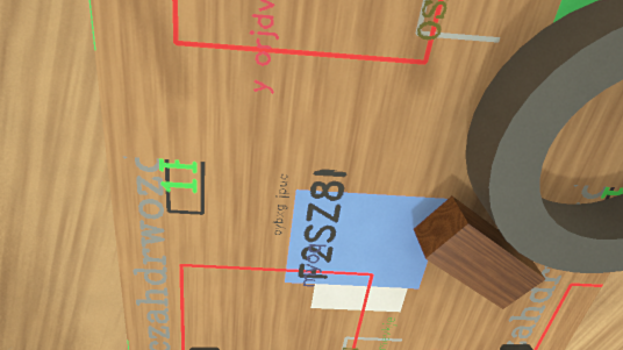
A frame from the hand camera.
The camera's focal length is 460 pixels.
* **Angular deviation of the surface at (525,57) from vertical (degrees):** 0 deg
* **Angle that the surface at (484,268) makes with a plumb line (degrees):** 90 deg
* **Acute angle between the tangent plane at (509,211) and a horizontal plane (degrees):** 0 deg
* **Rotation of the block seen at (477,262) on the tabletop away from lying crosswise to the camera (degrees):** 40 deg
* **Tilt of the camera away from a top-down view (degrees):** 34 deg
